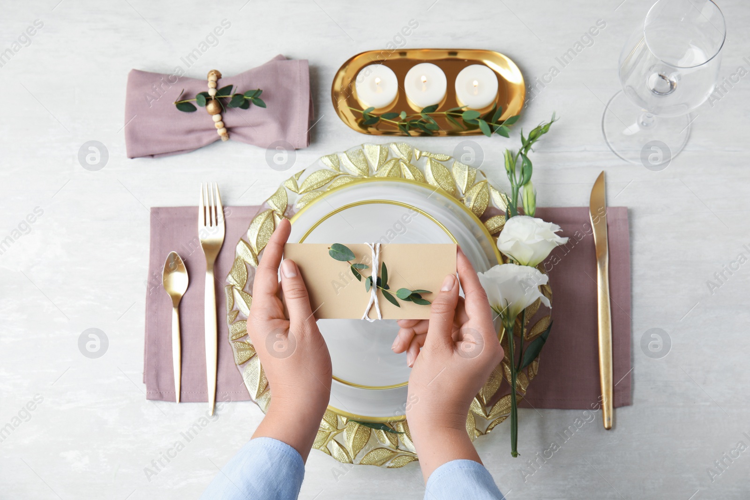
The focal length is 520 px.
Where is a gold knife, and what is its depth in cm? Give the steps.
Position in the image: (602, 299)
Edge pixels: (602, 171), (609, 427)
Size in pixels = √((609 − 602)² + (427 − 171)²) = 256 px
Actual size ≈ 23.8 cm
Distance = focal length × actual size ÷ size in pixels = 520 × 23.8 ÷ 256 = 48.3 cm
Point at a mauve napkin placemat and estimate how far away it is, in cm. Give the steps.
Position in the image: (556, 361)
Edge pixels: (147, 304), (627, 316)
Size in pixels = √((627 − 147)² + (316 − 304)²) = 480 px
Actual size ≈ 45.6 cm
Distance = focal length × actual size ÷ size in pixels = 520 × 45.6 ÷ 480 = 49.4 cm
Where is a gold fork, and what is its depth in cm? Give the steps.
Position in the image: (212, 252)
Edge pixels: (209, 182), (212, 414)
Size in pixels = √((212 − 209)² + (414 − 182)²) = 232 px
Actual size ≈ 22.1 cm
Distance = focal length × actual size ÷ size in pixels = 520 × 22.1 ÷ 232 = 49.5 cm
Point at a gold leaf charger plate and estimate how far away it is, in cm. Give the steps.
Position in the image: (358, 345)
Edge pixels: (367, 464), (385, 145)
Size in pixels = √((385 − 367)² + (464 − 145)²) = 320 px
Actual size ≈ 27.3 cm
Distance = focal length × actual size ÷ size in pixels = 520 × 27.3 ÷ 320 = 44.4 cm
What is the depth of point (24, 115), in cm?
53.5
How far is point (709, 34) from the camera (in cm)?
44.9
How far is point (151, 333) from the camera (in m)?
0.502
